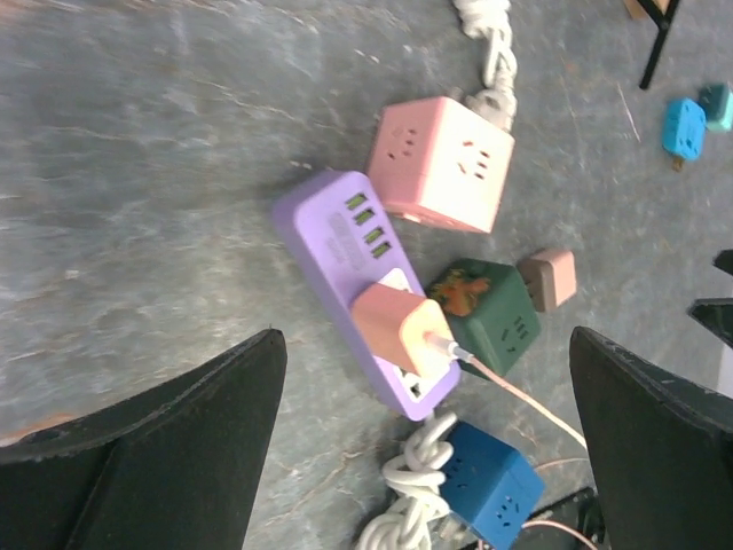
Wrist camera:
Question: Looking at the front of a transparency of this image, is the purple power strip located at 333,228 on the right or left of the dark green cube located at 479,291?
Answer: left

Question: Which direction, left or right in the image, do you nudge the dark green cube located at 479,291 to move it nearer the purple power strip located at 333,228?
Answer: left

